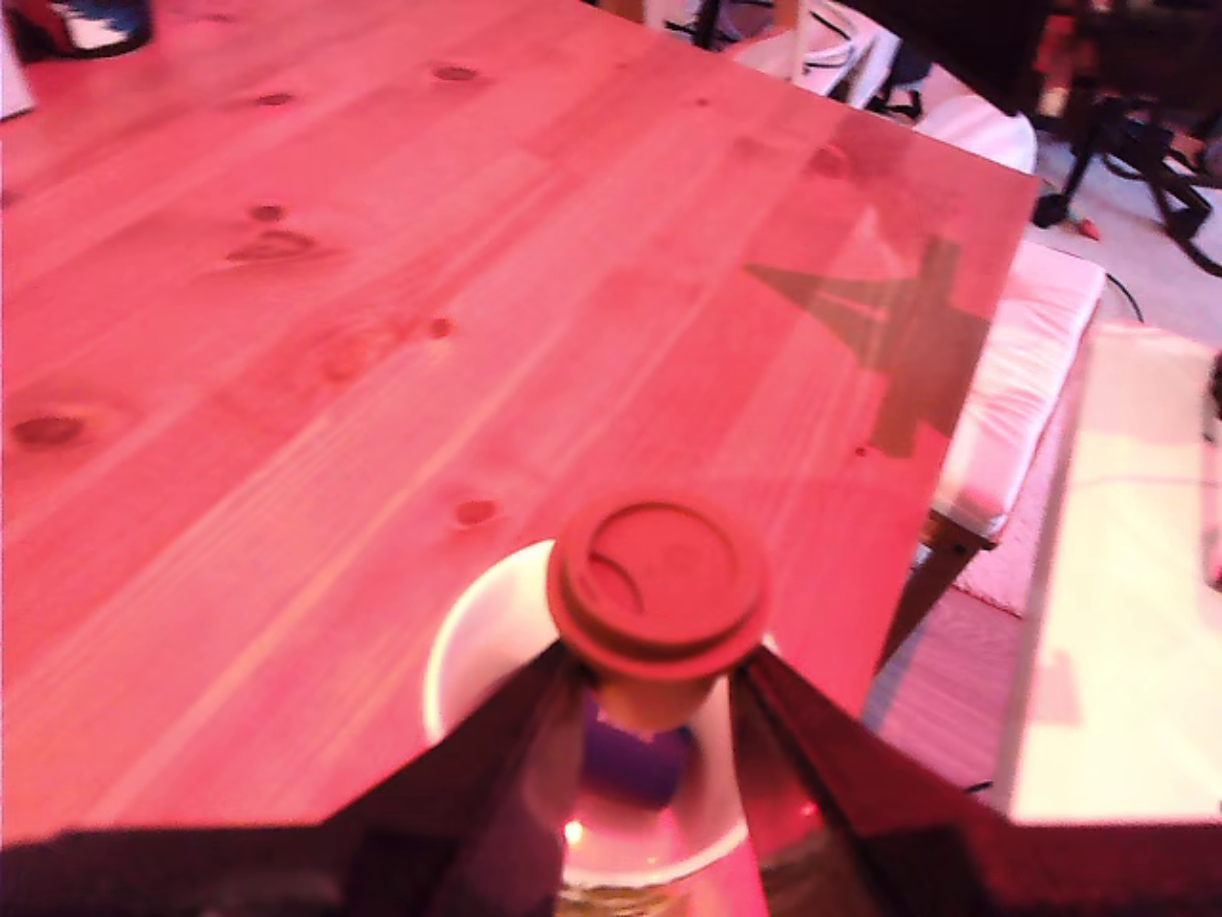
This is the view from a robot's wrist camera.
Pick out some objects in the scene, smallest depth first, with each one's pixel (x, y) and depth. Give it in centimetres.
white bowl: [503, 621]; 21.3 cm
purple cylindrical object: [648, 772]; 23.5 cm
white cushioned bench: [1045, 310]; 89.0 cm
white chair: [863, 92]; 179.3 cm

